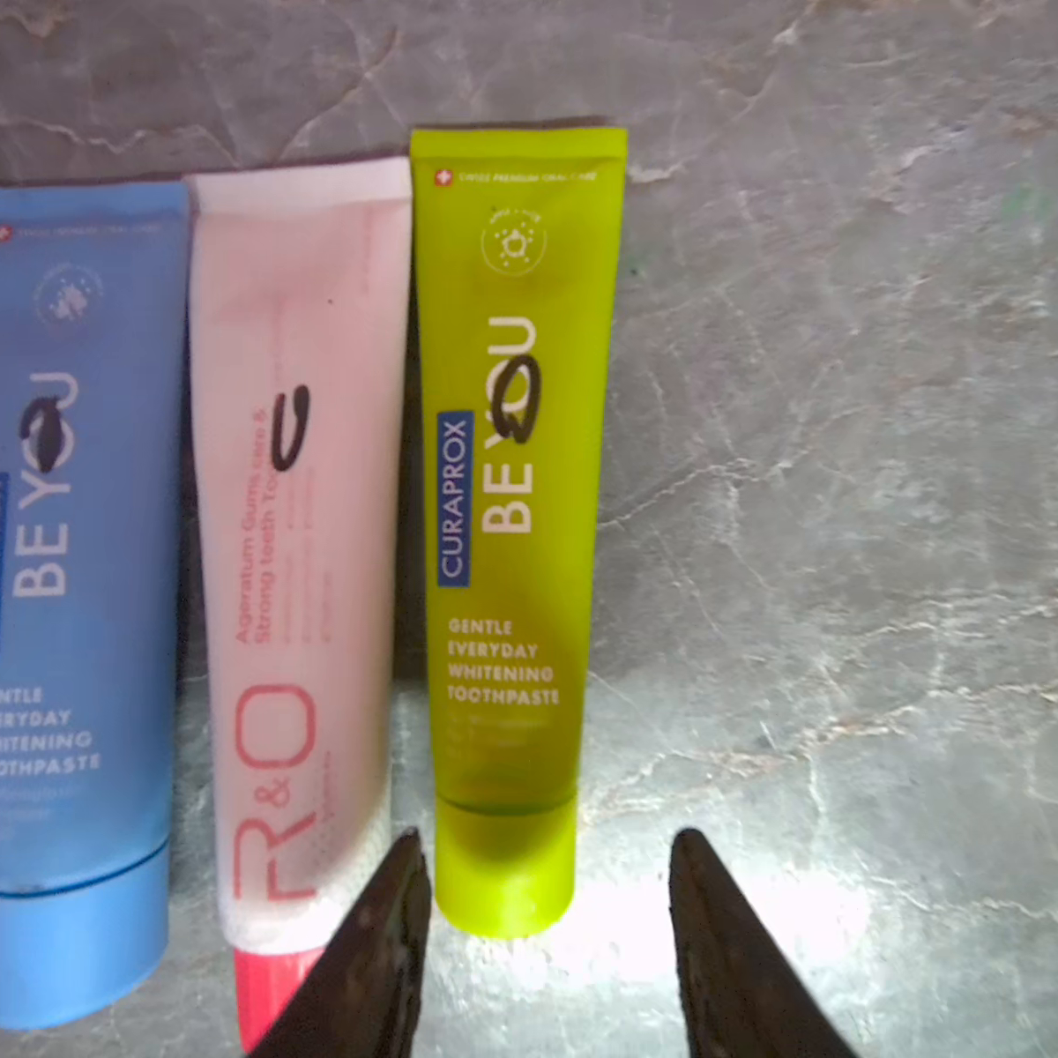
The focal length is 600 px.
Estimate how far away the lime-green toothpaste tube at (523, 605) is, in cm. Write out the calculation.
Physical size ≈ 15.2 cm
Opposite edges: (519, 129), (527, 934)
Size in the image = √((527 − 519)² + (934 − 129)²) = 805 px
Distance = focal length × physical size / size in the image = 600 × 15.2 / 805 = 11.3 cm
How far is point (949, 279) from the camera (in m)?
0.138
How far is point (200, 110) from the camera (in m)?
0.129
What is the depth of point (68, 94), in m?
0.127
